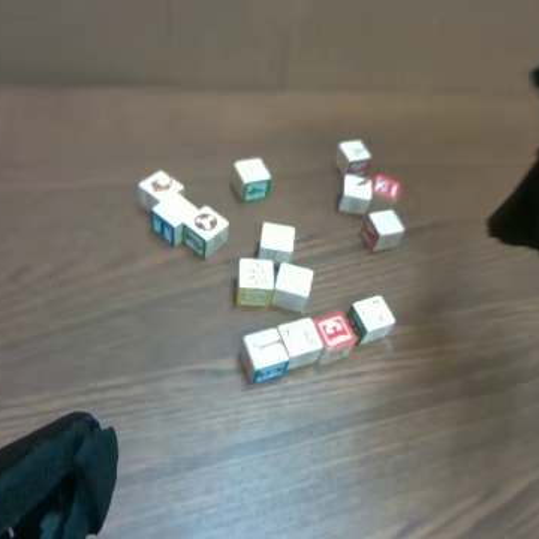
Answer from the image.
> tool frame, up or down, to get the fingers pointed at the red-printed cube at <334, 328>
down
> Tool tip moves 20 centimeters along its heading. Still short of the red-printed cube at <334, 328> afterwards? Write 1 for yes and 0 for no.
1
